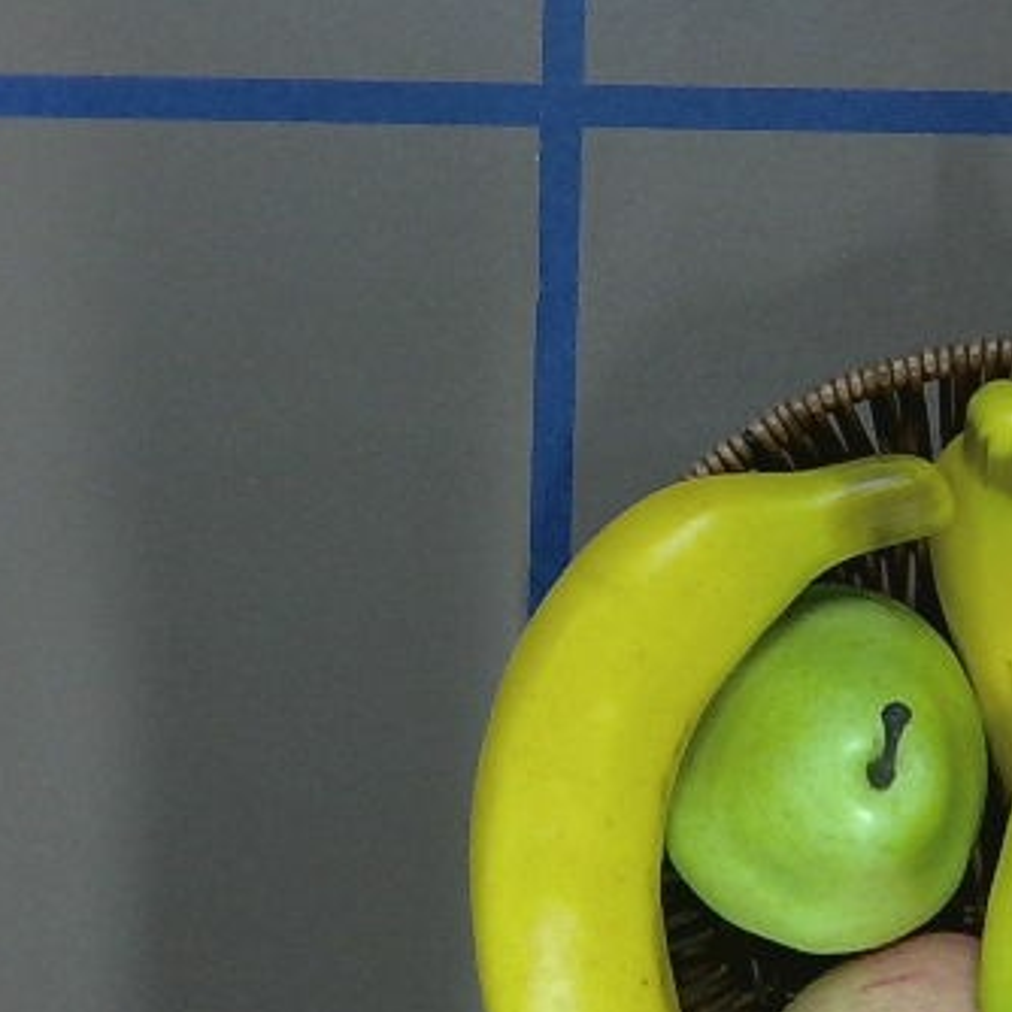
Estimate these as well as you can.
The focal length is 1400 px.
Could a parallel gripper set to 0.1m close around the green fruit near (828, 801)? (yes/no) Yes.
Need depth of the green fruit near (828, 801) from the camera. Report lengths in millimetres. Approximately 265mm.
